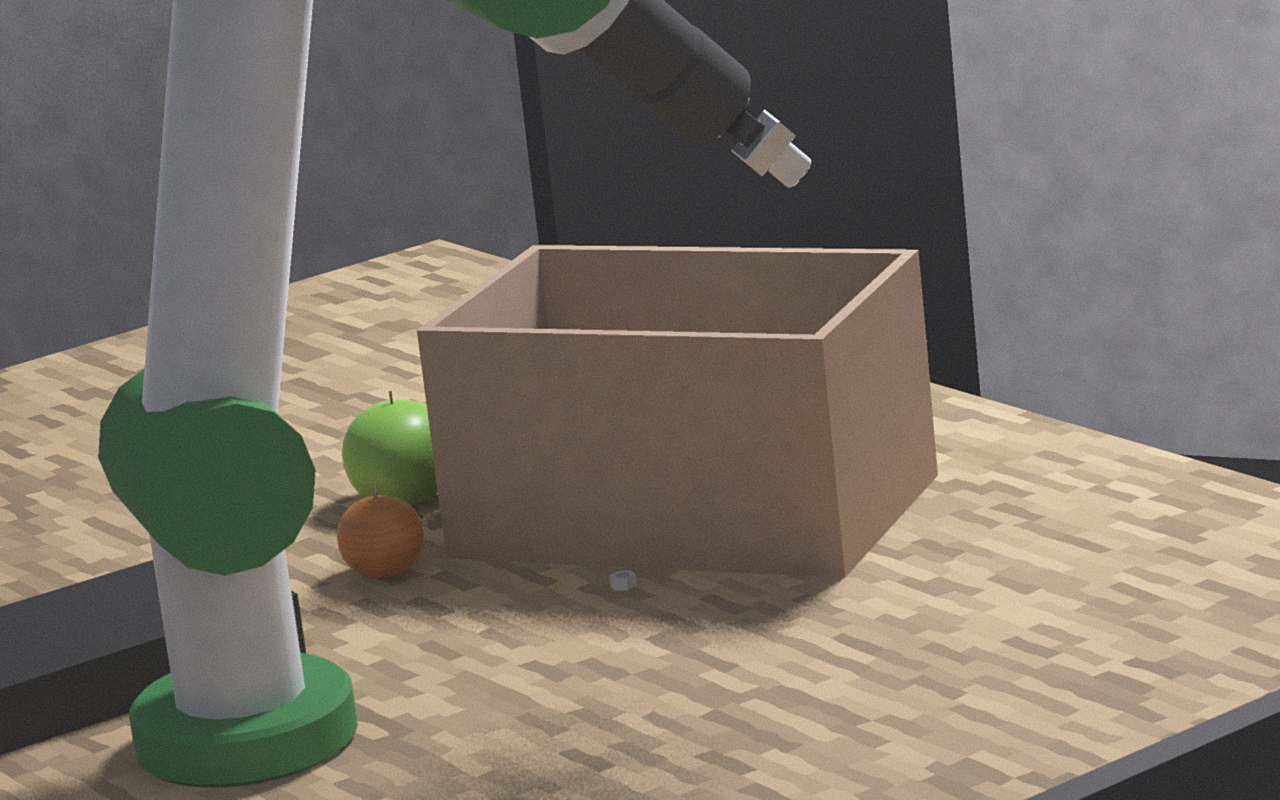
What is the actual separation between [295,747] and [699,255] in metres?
0.575

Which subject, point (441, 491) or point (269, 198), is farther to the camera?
point (441, 491)

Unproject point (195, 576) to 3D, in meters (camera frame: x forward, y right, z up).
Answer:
(2.361, -0.273, -0.108)

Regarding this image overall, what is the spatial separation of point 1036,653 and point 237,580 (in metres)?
0.507

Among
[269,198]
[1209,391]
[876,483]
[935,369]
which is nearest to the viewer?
[269,198]

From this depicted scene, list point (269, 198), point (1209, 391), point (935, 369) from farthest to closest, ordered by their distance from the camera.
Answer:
point (1209, 391) > point (935, 369) > point (269, 198)

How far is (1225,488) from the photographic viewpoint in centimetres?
268.6

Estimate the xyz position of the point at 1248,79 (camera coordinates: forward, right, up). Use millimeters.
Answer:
(4867, 770, 405)

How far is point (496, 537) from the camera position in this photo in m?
2.698

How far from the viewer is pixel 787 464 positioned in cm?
259.0

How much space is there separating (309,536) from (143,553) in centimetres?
12.2

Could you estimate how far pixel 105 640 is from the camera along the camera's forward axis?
2.513 metres

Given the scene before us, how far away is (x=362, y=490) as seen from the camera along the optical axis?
9.229ft

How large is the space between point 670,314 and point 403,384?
38.0 cm

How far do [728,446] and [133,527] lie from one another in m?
0.507

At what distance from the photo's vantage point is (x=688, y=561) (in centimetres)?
264.4

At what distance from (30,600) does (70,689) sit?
5.37 inches

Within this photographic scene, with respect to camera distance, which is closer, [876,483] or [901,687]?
[901,687]

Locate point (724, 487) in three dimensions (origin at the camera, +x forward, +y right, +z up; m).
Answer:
(2.614, 0.057, -0.059)

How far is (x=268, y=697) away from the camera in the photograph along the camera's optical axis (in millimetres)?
2392

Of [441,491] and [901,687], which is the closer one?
[901,687]

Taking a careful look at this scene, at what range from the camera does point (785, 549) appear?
2.612 meters

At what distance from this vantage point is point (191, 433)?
7.577ft
